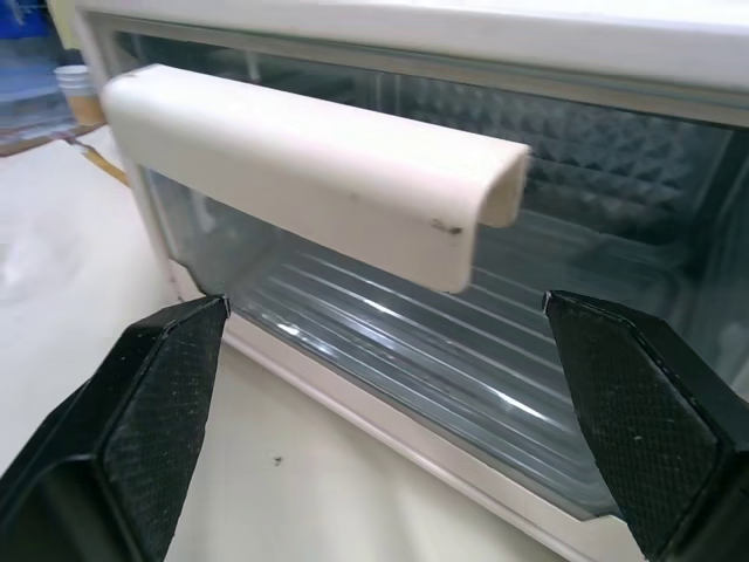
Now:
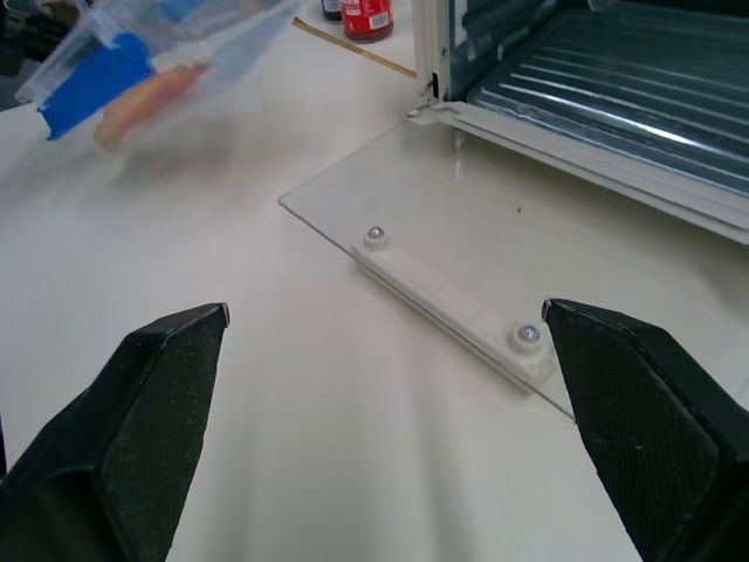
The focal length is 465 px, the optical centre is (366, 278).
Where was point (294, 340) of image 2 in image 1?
out of view
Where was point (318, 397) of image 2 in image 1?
out of view
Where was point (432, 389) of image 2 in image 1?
out of view
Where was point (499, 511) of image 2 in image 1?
out of view
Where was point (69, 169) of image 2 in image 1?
out of view
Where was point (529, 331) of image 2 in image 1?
out of view
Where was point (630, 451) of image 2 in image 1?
on the gripper
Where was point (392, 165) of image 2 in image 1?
hidden
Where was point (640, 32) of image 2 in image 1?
hidden
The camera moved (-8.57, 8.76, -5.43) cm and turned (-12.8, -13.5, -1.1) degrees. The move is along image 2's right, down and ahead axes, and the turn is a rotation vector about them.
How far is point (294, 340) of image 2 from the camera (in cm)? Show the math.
In image 1: out of view, so can't triangulate
Depth ≈ 24.8 cm
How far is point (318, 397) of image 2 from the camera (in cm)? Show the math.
In image 1: out of view, so can't triangulate
Depth ≈ 22.1 cm
